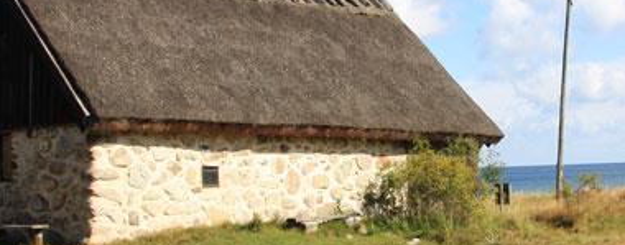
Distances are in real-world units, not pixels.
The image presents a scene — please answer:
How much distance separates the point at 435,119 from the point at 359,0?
206 inches

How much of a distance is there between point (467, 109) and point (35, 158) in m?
10.2

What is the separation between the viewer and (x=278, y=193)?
22261 millimetres

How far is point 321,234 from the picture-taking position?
2115cm

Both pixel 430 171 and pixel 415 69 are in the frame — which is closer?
pixel 430 171

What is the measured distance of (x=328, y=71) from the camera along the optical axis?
2448 centimetres

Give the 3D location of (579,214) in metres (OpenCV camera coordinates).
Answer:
(5.63, 1.95, 23.24)

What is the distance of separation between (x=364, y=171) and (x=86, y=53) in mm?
6449

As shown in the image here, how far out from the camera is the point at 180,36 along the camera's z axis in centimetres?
2290

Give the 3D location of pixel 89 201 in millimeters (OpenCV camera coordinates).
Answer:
(-3759, 1335, 19632)

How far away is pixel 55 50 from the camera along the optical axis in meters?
20.5

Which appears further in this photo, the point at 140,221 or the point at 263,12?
the point at 263,12

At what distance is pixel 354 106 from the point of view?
77.6 ft

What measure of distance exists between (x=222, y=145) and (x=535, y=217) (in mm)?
7327

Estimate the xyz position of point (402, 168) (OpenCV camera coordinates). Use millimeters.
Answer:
(1879, 964, 23384)

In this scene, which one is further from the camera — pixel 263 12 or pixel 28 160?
pixel 263 12

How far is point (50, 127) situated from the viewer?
20844 mm

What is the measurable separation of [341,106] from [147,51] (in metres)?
4.18

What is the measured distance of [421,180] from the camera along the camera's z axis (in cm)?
2257

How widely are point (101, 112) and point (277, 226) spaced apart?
166 inches

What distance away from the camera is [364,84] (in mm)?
24744
